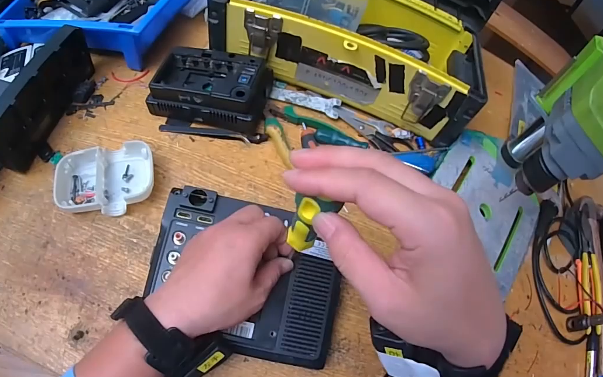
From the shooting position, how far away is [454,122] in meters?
0.440

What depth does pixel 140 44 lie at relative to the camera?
433 millimetres

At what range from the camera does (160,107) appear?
1.384ft

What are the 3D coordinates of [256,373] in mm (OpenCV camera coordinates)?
(-42, 185, 326)

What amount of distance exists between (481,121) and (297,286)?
46.0 centimetres

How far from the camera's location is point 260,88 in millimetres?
434

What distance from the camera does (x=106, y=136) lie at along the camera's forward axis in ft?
1.365

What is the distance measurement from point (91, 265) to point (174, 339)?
7.17 inches

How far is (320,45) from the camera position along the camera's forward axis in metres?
0.417

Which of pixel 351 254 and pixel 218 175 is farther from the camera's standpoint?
pixel 218 175

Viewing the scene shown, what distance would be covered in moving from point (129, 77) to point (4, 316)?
1.197ft

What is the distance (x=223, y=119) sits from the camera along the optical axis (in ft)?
1.382

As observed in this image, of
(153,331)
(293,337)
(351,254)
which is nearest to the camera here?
(351,254)

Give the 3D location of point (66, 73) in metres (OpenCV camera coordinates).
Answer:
(-0.302, -0.174, 0.395)

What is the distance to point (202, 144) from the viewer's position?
1.412 feet

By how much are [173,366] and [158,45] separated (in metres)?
0.452

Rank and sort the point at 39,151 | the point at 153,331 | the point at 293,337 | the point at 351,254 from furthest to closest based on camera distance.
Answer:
the point at 39,151 > the point at 293,337 > the point at 153,331 > the point at 351,254

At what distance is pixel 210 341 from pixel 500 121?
0.616 m

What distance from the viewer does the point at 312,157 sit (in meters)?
0.209

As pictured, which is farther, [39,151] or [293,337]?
[39,151]

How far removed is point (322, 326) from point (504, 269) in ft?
0.853

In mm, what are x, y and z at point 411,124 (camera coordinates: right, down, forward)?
(153, -93, 482)
